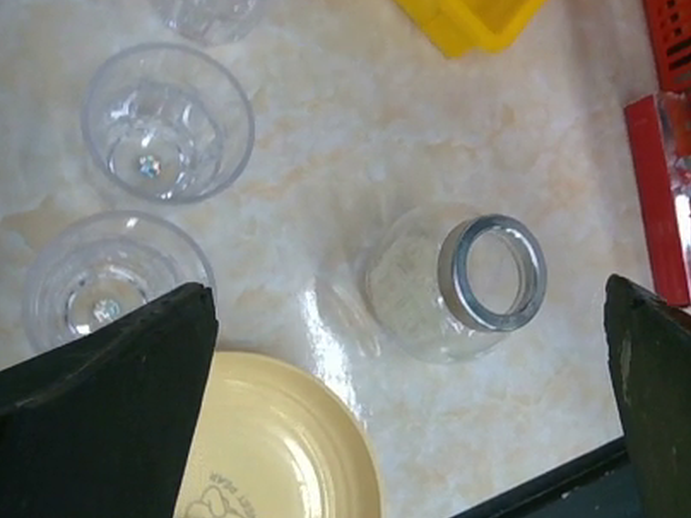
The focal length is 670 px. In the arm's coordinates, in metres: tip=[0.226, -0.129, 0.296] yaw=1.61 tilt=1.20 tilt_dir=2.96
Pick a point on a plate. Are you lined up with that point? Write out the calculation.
Plate: pixel (281, 493)
Where the gripper would land if it went straight down: (176, 356)
Gap right in the image ~ 0.068 m
Gap up in the image ~ -0.080 m
Image right, in the arm's axes = (cos(yaw), sin(yaw)) = (cos(1.61), sin(1.61)) = (-0.039, 0.999)
Image up, in the arm's axes = (-sin(yaw), cos(yaw)) = (-0.999, -0.039)
Move = gap right * image right + gap up * image up = 0.068 * (-0.039, 0.999) + (-0.080) * (-0.999, -0.039) = (0.077, 0.071) m
Goal = tip + move = (0.226, -0.129) + (0.077, 0.071) = (0.303, -0.058) m
Length of the move = sqrt(0.077**2 + 0.071**2) = 0.105 m
Lined up (within 0.02 m)? 0.105 >= 0.02, so no
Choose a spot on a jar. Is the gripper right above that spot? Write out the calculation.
Jar: pixel (455, 274)
Where the gripper would land if it went straight down: (176, 356)
Gap right in the image ~ 0.129 m
Gap up in the image ~ 0.044 m
Image right, in the arm's axes = (cos(yaw), sin(yaw)) = (cos(1.61), sin(1.61)) = (-0.039, 0.999)
Image up, in the arm's axes = (-sin(yaw), cos(yaw)) = (-0.999, -0.039)
Move = gap right * image right + gap up * image up = 0.129 * (-0.039, 0.999) + 0.044 * (-0.999, -0.039) = (-0.049, 0.127) m
Goal = tip + move = (0.226, -0.129) + (-0.049, 0.127) = (0.177, -0.002) m
Length of the move = sqrt((-0.049)**2 + 0.127**2) = 0.136 m
Lined up (within 0.02 m)? 0.136 >= 0.02, so no
